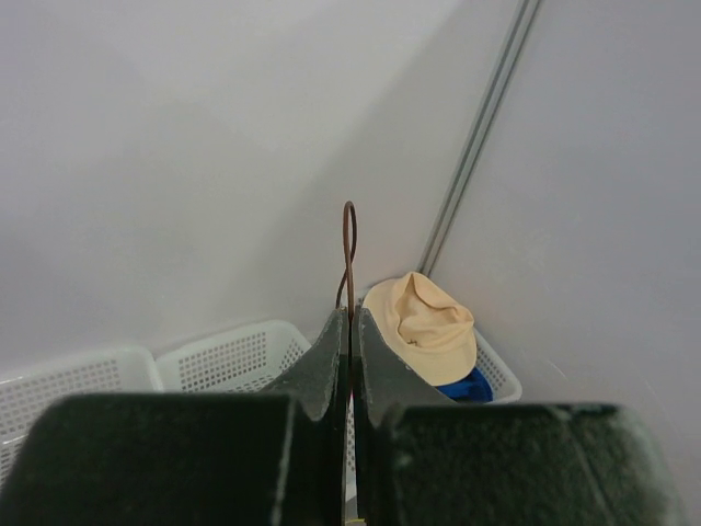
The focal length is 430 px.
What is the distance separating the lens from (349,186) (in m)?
0.761

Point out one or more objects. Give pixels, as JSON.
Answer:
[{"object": "dark brown cable", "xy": [349, 236]}]

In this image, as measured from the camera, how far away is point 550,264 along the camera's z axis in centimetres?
78.0

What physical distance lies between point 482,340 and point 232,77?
0.690m

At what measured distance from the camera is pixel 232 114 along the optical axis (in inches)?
22.47

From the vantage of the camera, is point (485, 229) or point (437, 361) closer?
point (437, 361)

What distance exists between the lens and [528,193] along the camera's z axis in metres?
0.791

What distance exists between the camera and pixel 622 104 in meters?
0.640

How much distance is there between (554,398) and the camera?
0.816 meters

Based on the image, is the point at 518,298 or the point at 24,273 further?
the point at 518,298

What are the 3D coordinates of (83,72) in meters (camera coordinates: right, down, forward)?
(-0.293, -0.206, 0.455)

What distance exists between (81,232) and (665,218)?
2.663 feet

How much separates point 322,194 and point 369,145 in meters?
0.116

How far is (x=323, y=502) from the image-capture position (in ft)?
0.203

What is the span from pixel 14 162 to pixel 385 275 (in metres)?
0.688

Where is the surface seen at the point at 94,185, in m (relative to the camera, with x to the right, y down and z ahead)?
(-0.325, -0.098, 0.527)

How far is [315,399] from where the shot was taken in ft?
0.244

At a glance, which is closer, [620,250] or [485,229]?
[620,250]
